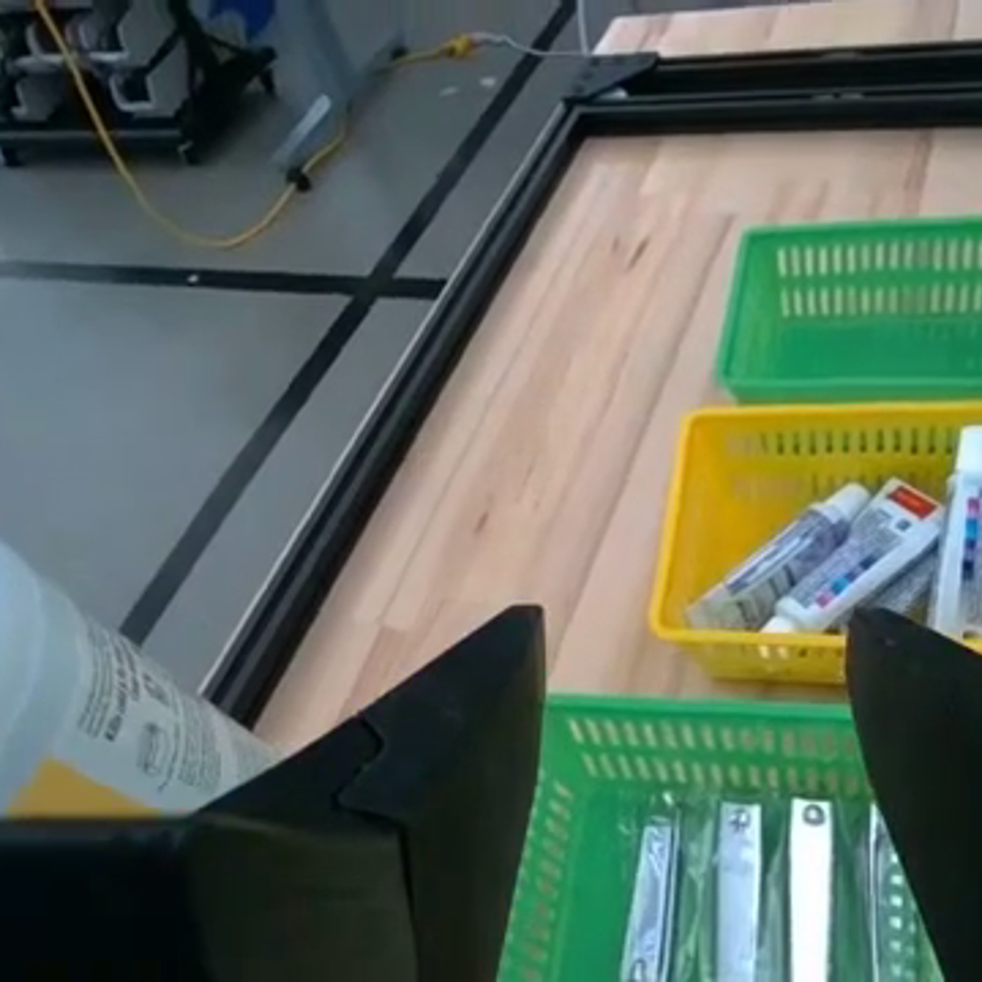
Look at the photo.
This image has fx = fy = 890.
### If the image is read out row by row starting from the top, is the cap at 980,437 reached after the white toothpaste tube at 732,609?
no

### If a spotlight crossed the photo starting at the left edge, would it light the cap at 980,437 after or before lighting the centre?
after

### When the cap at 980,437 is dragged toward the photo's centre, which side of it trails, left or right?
right

